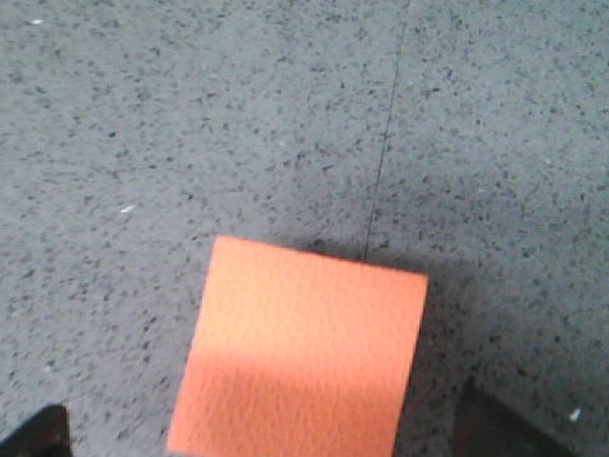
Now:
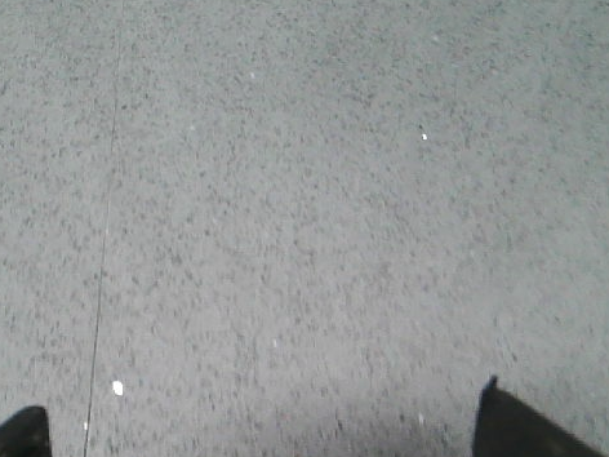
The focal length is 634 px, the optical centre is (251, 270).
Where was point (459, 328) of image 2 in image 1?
out of view
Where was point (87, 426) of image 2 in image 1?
out of view
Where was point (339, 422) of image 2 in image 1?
out of view
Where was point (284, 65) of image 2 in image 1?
out of view
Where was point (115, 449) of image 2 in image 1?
out of view
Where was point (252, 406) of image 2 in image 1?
out of view
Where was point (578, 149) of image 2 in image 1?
out of view
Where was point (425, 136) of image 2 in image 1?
out of view
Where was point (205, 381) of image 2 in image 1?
out of view
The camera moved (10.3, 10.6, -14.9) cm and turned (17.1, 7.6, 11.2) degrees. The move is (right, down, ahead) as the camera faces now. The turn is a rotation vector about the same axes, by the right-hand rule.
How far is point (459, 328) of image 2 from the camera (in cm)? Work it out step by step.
In image 1: out of view, so can't triangulate
Estimated depth ≈ 33.3 cm
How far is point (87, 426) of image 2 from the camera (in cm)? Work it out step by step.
In image 1: out of view, so can't triangulate
Estimated depth ≈ 31.5 cm
